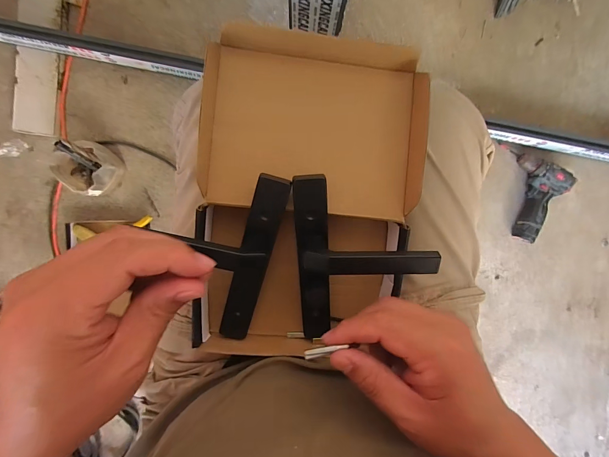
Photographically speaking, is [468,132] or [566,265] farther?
[566,265]

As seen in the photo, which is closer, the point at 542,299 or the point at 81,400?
the point at 81,400

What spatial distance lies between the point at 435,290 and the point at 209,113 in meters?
0.280

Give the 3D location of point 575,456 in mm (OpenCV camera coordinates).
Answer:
(796, 671, 916)

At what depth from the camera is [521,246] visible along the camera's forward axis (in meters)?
0.853

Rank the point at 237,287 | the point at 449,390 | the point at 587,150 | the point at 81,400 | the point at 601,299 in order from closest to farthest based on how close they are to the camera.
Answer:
the point at 81,400
the point at 449,390
the point at 237,287
the point at 587,150
the point at 601,299

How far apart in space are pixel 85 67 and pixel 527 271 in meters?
1.285

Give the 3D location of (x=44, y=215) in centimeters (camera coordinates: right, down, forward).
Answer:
(-70.9, -3.7, 84.8)

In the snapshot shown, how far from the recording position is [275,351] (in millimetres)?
327

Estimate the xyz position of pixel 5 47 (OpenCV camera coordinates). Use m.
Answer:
(-0.748, -0.453, 0.779)

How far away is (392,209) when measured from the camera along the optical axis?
11.65 inches

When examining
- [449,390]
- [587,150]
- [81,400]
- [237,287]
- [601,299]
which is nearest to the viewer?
[81,400]

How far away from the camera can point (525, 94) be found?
0.833m

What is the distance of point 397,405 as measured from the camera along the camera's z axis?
8.55 inches

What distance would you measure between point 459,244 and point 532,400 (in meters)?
0.889

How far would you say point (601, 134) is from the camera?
87.3 cm

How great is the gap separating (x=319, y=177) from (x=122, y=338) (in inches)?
7.19

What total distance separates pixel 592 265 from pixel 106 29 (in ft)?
4.755

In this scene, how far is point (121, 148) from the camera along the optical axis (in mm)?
815

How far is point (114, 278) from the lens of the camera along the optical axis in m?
0.158

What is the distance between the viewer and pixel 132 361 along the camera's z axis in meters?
0.179

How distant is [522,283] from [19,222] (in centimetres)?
138.1

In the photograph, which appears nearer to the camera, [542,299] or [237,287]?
[237,287]
